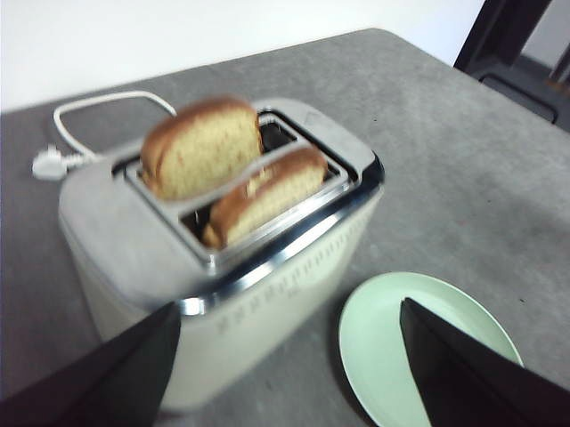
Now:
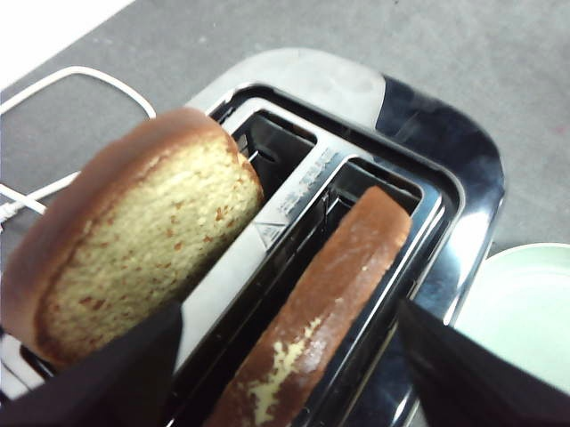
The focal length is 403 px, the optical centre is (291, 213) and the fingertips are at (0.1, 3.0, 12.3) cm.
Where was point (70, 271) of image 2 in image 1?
[183, 133]
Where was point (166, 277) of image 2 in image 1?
[206, 173]
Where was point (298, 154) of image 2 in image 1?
[285, 144]
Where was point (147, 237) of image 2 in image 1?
[210, 141]
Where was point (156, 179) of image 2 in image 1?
[225, 116]
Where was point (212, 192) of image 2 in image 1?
[241, 140]
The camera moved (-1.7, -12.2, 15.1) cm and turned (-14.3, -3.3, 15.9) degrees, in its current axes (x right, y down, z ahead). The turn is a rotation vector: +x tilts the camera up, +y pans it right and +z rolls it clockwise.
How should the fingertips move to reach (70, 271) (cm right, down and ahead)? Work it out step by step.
Match in image 1: (183, 133)
Lens distortion: small
With the camera's turn undone = (183, 133) rotated by (14.3, 3.3, -15.9) degrees = (167, 57)
Parallax in y = 57 - 271 = -214 px
Pixels from centre = 57 - 213 = -156 px
Depth = (focal length × move down - pixels from centre × move ahead) / parallax = (403 × (-12.2) - (-156) × 15.1) / (-214) = (-4916.6 - (-2355.6)) / (-214) = -2561 / (-214) = 12.0 cm
Right of the camera = (x - centre x) × depth / focal length = (70 - 291) × 12.0 / 403 = -6.6 cm
Down from the camera = (y - centre y) × depth / focal length = (271 - 213) × 12.0 / 403 = 1.7 cm
Offset = (right, down, depth) - fingertips = (-6.6, 1.7, 12.0) - (0.1, 3.0, 12.3) = (-6.7, -1.3, -0.3) cm
Between the fingers? no
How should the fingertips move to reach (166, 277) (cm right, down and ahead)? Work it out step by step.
Match in image 1: (206, 173)
Lens distortion: small
With the camera's turn undone = (206, 173) rotated by (14.3, 3.3, -15.9) degrees = (204, 92)
Parallax in y = 92 - 277 = -185 px
Pixels from centre = 92 - 213 = -121 px
Depth = (focal length × move down - pixels from centre × move ahead) / parallax = (403 × (-12.2) - (-121) × 15.1) / (-185) = (-4916.6 - (-1827.1)) / (-185) = -3089.5 / (-185) = 16.7 cm
Right of the camera = (x - centre x) × depth / focal length = (166 - 291) × 16.7 / 403 = -5.2 cm
Down from the camera = (y - centre y) × depth / focal length = (277 - 213) × 16.7 / 403 = 2.7 cm
Offset = (right, down, depth) - fingertips = (-5.2, 2.7, 16.7) - (0.1, 3.0, 12.3) = (-5.3, -0.3, 4.4) cm
Between the fingers? no
